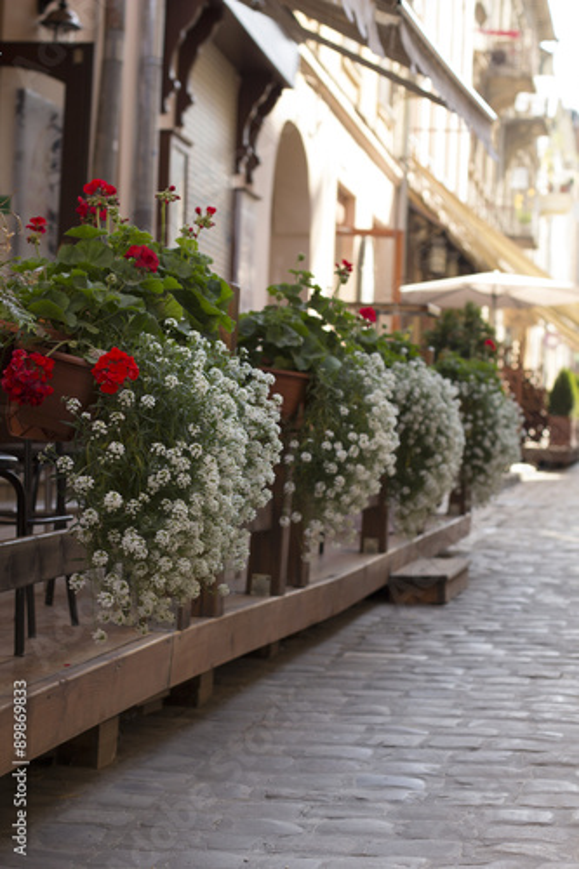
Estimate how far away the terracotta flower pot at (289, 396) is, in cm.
590.6
